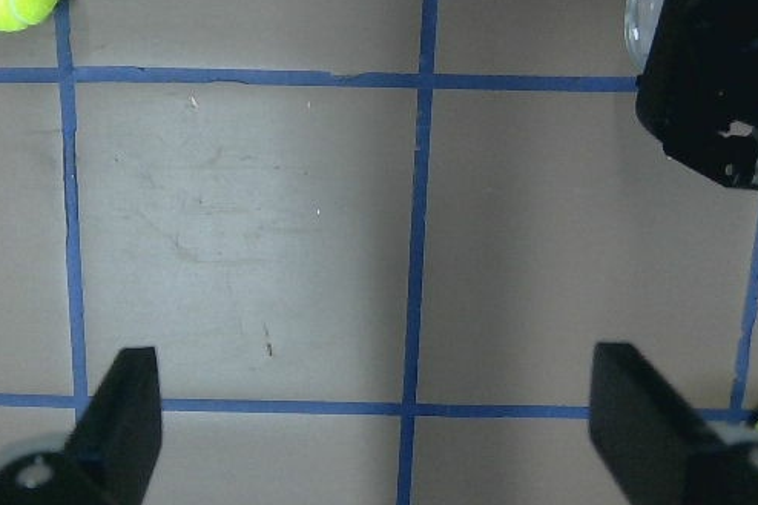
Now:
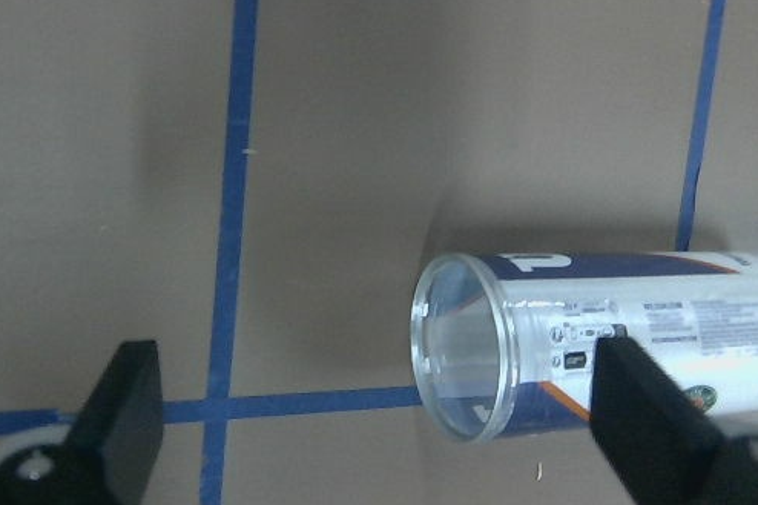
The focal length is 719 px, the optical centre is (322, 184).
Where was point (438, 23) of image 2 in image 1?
out of view
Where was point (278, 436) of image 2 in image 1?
[466, 107]
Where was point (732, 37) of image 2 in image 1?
out of view
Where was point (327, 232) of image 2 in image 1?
out of view
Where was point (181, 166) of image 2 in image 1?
out of view
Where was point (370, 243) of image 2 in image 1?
out of view
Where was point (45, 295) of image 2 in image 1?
[320, 3]
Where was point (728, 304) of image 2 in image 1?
out of view
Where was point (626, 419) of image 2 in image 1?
on the gripper
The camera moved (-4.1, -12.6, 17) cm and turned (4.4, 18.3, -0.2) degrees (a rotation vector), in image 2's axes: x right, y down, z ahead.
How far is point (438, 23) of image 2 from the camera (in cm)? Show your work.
In image 1: out of view, so can't triangulate
Depth by eye ≈ 31.7 cm
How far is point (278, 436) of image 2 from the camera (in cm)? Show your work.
In image 1: (466, 107)
Lens distortion: small
Corrected for the turn = (466, 107) rotated by (-4.4, -18.3, 0.2) degrees = (234, 164)
Parallax in y = 164 − 436 = -272 px
Pixels from centre = 164 − 184 = -20 px
Depth = (focal length × move down − pixels from centre × move ahead) ÷ parallax = (719 × (-12.6) − (-20) × 17) ÷ (-272) = (-9059.4 − (-340)) ÷ (-272) = -8719.4 ÷ (-272) = 32.1 cm
